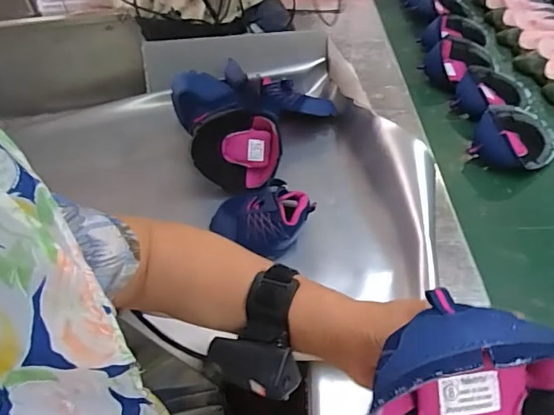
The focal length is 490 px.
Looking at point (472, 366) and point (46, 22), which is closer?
point (472, 366)

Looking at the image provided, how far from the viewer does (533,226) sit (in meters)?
0.760

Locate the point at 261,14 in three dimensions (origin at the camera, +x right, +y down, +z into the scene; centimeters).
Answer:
(-3.2, -42.0, 106.1)

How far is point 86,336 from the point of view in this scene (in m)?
0.248

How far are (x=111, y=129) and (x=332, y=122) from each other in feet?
1.403

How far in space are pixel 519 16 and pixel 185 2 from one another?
0.869m

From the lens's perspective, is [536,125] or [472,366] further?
[536,125]

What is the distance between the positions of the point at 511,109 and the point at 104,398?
88.2cm

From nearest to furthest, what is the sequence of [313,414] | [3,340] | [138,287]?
[3,340] → [138,287] → [313,414]

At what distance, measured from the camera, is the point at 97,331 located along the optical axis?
25.3 centimetres

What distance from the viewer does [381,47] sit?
3.893 feet

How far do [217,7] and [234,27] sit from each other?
5.5cm

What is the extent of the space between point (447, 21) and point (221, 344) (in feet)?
3.907

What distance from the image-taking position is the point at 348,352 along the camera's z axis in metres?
0.348

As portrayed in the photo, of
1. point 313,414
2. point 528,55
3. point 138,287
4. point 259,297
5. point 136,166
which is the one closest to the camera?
point 259,297

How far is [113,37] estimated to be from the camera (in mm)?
978

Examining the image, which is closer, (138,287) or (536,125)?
(138,287)

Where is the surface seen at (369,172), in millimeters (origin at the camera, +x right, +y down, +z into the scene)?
(153, -57, 799)

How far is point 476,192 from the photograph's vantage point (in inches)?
32.92

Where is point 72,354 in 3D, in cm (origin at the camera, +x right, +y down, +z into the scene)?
(-10.0, 7.3, 24.4)

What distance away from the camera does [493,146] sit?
2.887 ft

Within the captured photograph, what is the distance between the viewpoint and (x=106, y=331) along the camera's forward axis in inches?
10.18

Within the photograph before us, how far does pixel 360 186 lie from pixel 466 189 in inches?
7.84
